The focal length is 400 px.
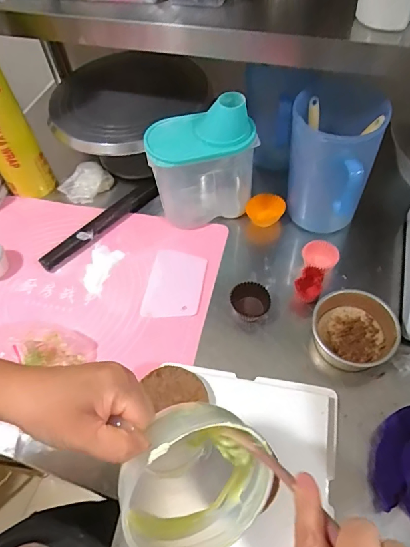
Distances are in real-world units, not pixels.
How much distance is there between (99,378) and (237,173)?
0.432 m

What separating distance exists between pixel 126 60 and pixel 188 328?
1.745 feet

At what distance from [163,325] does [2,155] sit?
0.425 m

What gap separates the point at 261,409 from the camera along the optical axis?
51.7 cm

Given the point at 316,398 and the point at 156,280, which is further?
the point at 156,280

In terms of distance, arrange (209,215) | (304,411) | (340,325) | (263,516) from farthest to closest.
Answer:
(209,215) > (340,325) > (304,411) > (263,516)

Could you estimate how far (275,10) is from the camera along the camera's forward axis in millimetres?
602

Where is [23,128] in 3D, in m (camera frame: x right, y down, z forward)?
(-0.345, -0.275, 0.769)

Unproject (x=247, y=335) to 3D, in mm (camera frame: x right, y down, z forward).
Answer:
(63, 92, 603)

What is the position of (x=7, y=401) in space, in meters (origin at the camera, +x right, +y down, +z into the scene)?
(-0.131, 0.085, 0.268)

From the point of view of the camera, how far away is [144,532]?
0.330 metres

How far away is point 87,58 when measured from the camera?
2.657ft

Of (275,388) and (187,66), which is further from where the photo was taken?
(187,66)

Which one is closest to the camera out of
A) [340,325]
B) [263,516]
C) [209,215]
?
[263,516]

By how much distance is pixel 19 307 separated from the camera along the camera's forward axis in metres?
0.650

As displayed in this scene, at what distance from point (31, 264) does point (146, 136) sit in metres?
0.300

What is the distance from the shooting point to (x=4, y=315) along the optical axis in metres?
0.644

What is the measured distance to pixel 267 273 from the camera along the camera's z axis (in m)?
0.650

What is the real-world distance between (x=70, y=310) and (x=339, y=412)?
1.374ft

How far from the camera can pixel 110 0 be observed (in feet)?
1.963

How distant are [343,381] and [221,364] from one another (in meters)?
0.170

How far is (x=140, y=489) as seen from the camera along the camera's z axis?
0.374m
